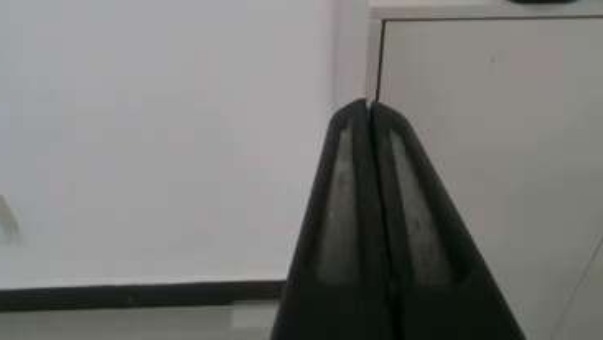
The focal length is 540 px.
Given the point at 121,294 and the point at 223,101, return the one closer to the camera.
The point at 223,101
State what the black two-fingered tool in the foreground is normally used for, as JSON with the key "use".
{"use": "grasping and holding objects"}
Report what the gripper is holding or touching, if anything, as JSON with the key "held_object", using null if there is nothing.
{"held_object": null}
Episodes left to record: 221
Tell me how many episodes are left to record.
221 episodes
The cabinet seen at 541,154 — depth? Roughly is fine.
48 centimetres
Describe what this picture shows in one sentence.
A black two-fingered gripper with worn grey pads points toward a plain white wall with a dark strip along its bottom, next to a pale cabinet-like panel on the right.
